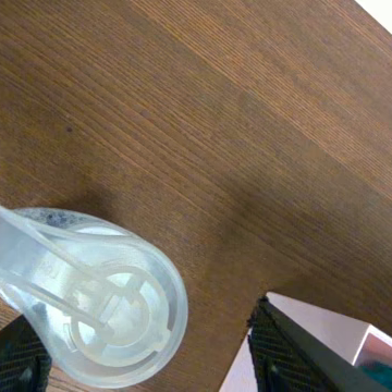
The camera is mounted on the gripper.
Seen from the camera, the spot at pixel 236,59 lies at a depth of 11.7 in.
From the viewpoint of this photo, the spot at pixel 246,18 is 12.0 in away.
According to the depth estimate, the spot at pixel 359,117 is 13.6 in from the camera.
